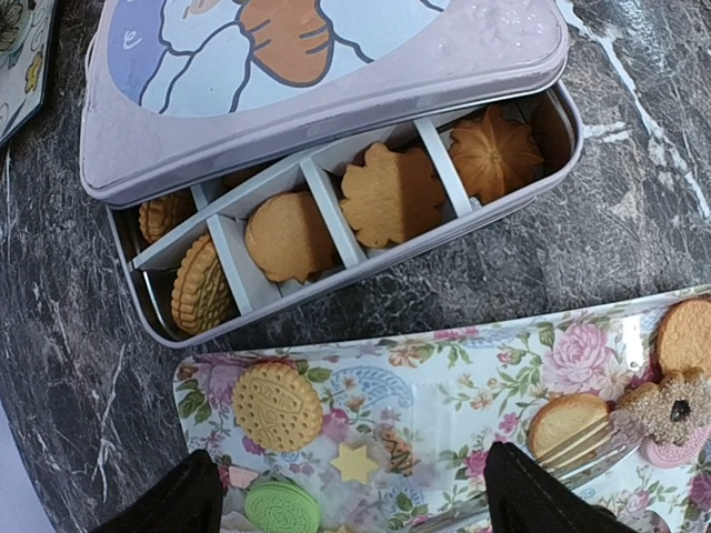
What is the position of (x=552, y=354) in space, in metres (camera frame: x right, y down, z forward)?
(0.092, 0.039, 0.151)

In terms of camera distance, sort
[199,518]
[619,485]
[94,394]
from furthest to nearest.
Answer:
[94,394] > [619,485] > [199,518]

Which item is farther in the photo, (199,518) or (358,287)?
(358,287)

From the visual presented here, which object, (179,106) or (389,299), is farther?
(389,299)

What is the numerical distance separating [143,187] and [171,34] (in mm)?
61

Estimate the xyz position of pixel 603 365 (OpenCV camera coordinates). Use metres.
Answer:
(0.118, 0.045, 0.144)

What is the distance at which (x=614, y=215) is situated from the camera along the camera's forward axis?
0.14 m

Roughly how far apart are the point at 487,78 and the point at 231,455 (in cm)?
22.1

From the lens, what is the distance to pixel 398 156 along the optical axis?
0.14 metres

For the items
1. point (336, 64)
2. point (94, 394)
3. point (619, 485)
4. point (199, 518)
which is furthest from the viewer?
point (94, 394)

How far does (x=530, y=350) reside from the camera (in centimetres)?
15.3

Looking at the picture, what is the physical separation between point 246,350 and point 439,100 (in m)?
0.15

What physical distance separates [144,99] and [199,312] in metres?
0.09

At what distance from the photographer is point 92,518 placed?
25.3cm

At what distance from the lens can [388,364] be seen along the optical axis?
171mm

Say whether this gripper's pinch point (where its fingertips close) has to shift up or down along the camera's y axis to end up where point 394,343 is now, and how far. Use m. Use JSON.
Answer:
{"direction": "up", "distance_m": 0.022}

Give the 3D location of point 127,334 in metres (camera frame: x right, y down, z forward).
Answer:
(-0.143, 0.043, 0.219)

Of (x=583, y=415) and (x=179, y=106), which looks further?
(x=583, y=415)

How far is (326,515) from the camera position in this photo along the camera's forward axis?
180 mm

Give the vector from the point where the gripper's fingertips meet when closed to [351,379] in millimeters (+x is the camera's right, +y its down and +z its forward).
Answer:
(0, -1, 83)

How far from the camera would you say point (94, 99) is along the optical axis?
0.13 meters

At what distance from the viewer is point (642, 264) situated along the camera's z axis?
0.14 metres

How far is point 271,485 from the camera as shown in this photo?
18.2 centimetres

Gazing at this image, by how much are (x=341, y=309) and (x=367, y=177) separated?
0.07 metres

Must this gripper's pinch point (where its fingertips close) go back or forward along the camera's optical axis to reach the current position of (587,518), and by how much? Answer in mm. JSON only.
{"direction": "back", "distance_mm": 42}

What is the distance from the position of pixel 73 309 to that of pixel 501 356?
28.4cm

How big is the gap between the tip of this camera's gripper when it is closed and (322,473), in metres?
0.10
